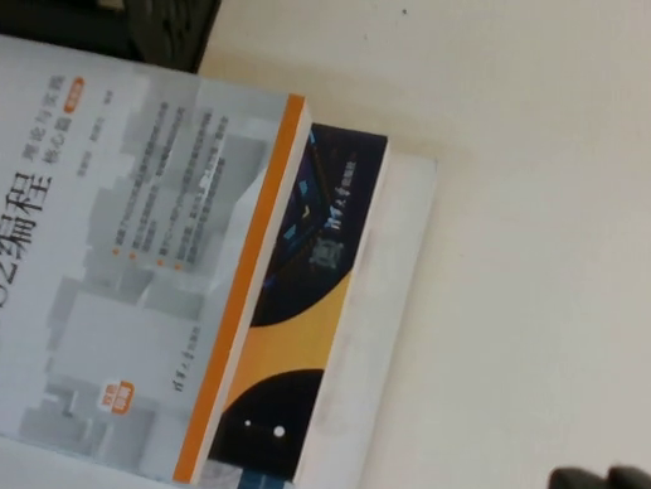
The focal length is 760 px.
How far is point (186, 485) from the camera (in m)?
0.36
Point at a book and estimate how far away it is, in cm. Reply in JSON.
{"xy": [92, 201], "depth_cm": 35.7}
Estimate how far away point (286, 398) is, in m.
0.34
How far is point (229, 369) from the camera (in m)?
0.34
